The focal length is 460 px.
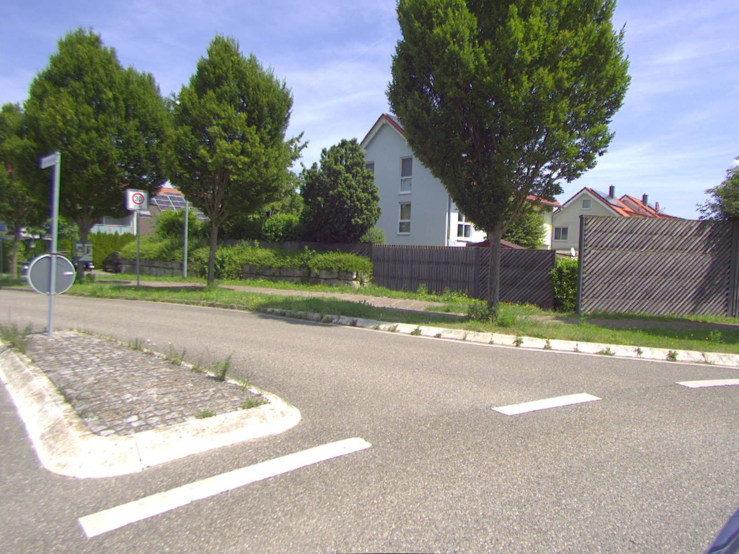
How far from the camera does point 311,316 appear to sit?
35.8ft

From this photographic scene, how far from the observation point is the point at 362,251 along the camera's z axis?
20850 millimetres

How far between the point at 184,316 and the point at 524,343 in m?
7.59

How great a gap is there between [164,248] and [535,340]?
22.4m

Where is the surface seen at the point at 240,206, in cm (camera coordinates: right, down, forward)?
(-426, -226, 1546)

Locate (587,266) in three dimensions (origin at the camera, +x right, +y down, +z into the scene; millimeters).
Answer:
(6470, -311, 13296)

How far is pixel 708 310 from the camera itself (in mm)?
13564

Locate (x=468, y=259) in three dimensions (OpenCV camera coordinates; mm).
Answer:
(4027, -671, 18409)

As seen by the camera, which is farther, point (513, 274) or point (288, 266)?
point (288, 266)

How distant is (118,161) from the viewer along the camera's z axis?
18042mm

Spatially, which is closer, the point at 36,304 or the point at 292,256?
the point at 36,304

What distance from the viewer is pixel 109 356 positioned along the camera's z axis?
579 cm

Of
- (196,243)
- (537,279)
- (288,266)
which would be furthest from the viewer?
(196,243)

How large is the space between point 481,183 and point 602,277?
6.22 metres

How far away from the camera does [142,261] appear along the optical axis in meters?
26.7

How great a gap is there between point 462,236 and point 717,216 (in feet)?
49.3

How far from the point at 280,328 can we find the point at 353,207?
11.6m

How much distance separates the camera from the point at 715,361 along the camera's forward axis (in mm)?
7364

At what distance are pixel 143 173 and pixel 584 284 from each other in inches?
675

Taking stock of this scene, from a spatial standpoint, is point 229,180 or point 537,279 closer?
point 229,180

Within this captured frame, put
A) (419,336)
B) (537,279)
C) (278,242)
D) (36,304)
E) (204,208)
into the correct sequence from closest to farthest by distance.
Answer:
1. (419,336)
2. (36,304)
3. (204,208)
4. (537,279)
5. (278,242)

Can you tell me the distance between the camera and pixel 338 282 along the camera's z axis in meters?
19.7

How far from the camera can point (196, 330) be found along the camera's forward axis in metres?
8.88
